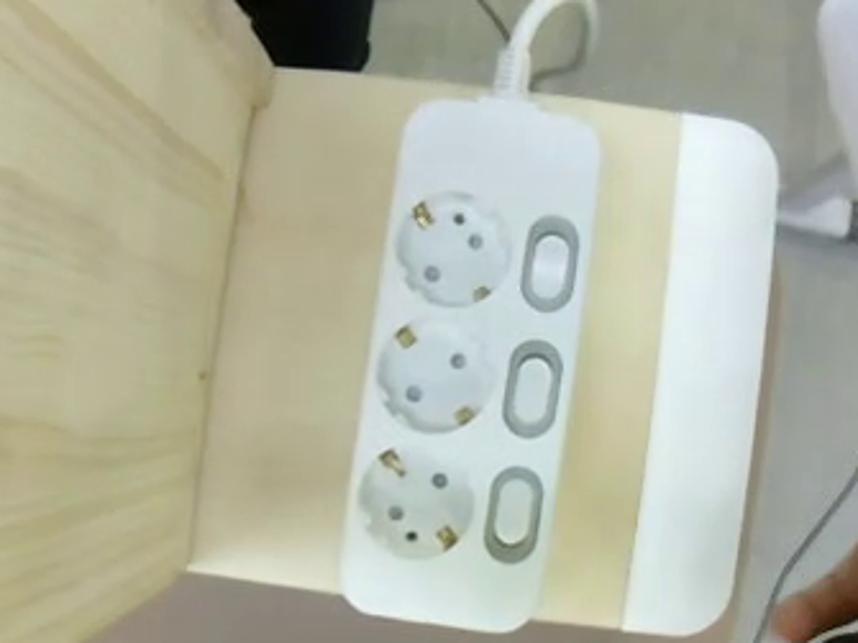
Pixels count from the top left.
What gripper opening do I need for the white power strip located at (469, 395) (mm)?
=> 68
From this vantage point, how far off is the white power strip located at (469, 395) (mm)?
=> 304
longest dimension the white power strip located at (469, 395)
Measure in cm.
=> 17.8
